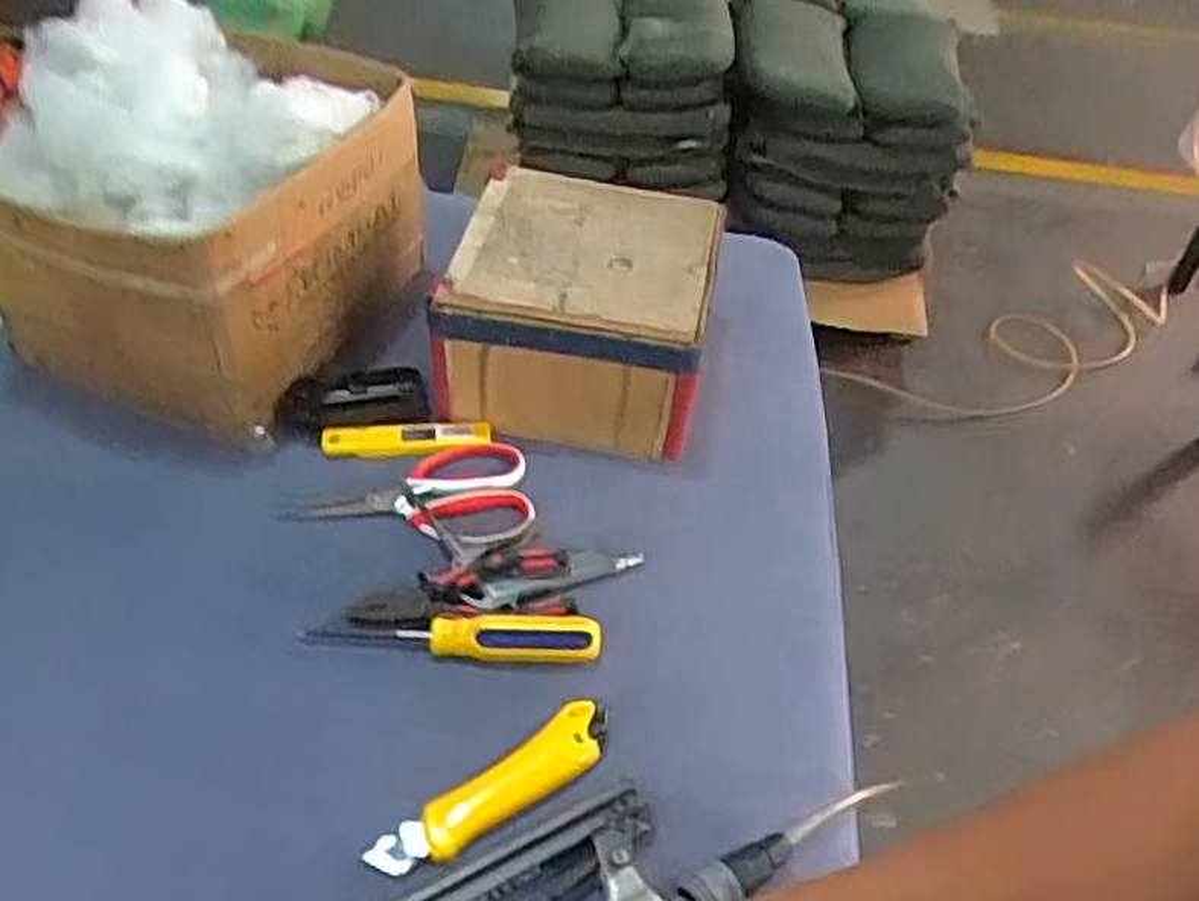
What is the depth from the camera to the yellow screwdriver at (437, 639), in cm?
66.0
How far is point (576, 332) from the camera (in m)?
0.773
